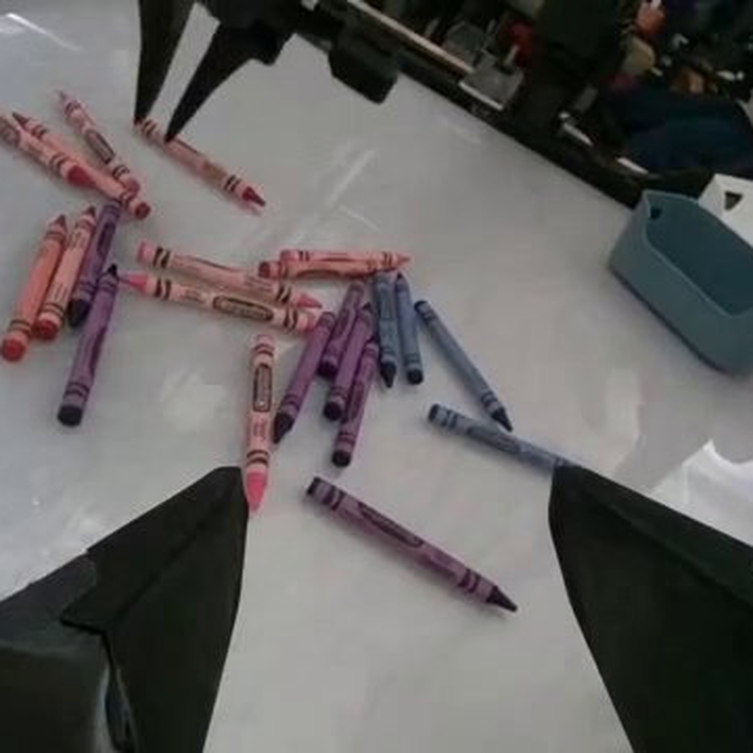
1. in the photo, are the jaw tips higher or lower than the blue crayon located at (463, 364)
The jaw tips are lower in the photo.
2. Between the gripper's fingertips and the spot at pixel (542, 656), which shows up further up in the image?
The gripper's fingertips are further up in the image.
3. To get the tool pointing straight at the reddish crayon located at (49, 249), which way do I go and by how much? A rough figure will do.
About 12 cm to the left and 1 cm up.
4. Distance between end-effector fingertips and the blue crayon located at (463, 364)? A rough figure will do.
approx 23 cm
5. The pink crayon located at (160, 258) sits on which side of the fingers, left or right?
The pink crayon located at (160, 258)? left.
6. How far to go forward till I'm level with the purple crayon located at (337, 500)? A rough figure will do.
Looks like 11 cm.
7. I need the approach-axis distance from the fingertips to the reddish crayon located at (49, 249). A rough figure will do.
The reddish crayon located at (49, 249): 16 cm.
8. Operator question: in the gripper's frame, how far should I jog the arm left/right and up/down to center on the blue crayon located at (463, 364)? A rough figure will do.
The in-plane displacement from the gripper axis to the blue crayon located at (463, 364) amounts to 5 cm to the right and 5 cm down.
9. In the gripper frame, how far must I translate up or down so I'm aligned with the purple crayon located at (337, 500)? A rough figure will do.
In the gripper's frame, the vertical correction needed to align with the purple crayon located at (337, 500) is 7 cm down.
